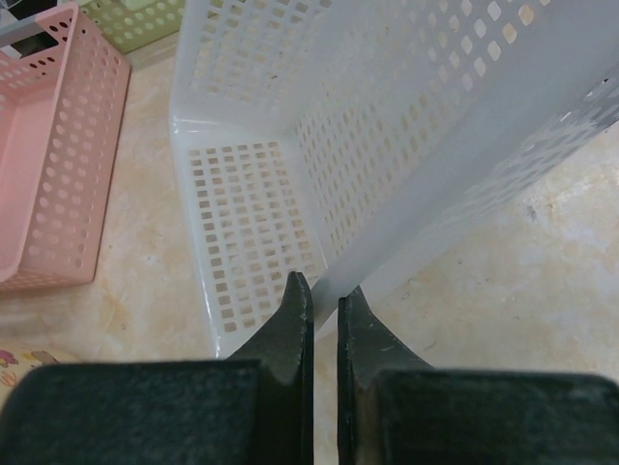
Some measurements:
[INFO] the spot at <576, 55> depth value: 2.6 inches
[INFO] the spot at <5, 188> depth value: 20.7 inches
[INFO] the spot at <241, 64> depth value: 10.6 inches
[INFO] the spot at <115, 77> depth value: 18.9 inches
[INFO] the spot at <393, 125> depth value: 8.7 inches
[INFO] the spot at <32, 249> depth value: 14.3 inches
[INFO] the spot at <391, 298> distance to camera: 12.1 inches
